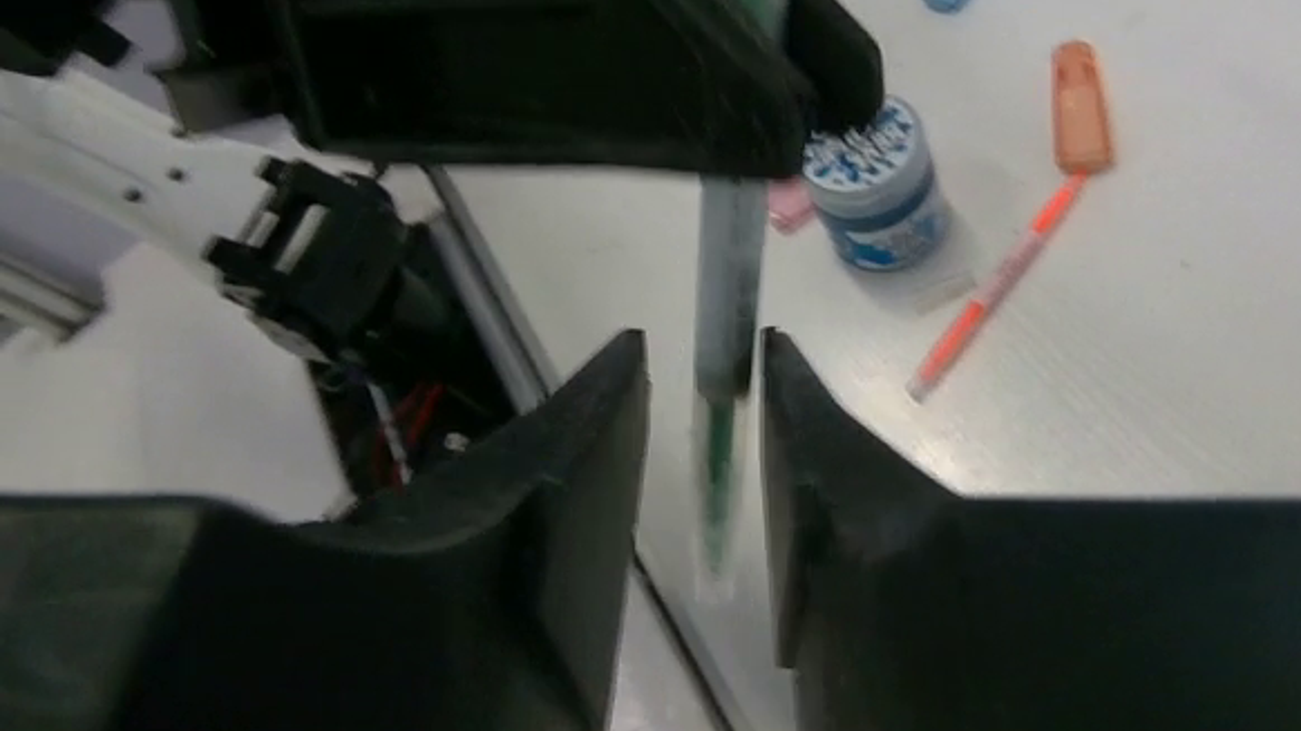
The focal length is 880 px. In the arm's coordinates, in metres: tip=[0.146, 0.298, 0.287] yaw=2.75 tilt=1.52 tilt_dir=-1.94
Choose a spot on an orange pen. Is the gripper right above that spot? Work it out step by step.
Orange pen: pixel (986, 300)
Going straight down, the gripper lands at: (699, 352)
Gap right in the image ≈ 0.034 m
Gap up in the image ≈ 0.160 m
Image right, in the arm's axes = (cos(yaw), sin(yaw)) = (cos(2.75), sin(2.75)) = (-0.924, 0.382)
Image up, in the arm's axes = (-sin(yaw), cos(yaw)) = (-0.382, -0.924)
Move = gap right · image right + gap up · image up = 0.034 · (-0.924, 0.382) + 0.160 · (-0.382, -0.924) = (-0.093, -0.135) m
Target = tip + move = (0.146, 0.298) + (-0.093, -0.135) = (0.053, 0.163) m
Length of the move = √((-0.093)² + (-0.135)²) = 0.164 m
Lined up (within 0.02 m)? 0.164 ≥ 0.02, so no
